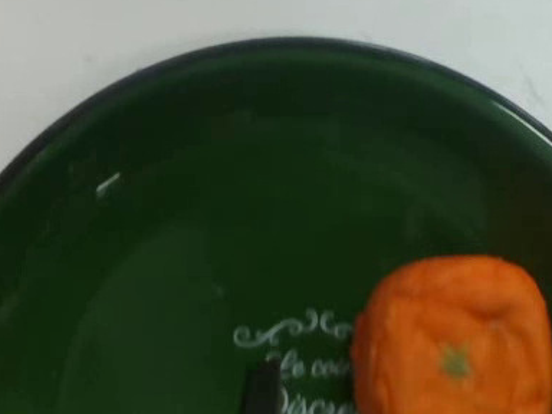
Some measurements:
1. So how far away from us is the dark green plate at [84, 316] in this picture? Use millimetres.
284 mm
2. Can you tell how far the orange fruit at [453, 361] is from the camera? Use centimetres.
23.3 cm
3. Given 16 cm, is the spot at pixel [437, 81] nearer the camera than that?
No
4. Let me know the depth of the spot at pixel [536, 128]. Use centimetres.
25.5 cm
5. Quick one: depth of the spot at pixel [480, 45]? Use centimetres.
29.0 cm
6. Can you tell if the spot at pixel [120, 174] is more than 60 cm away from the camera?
No
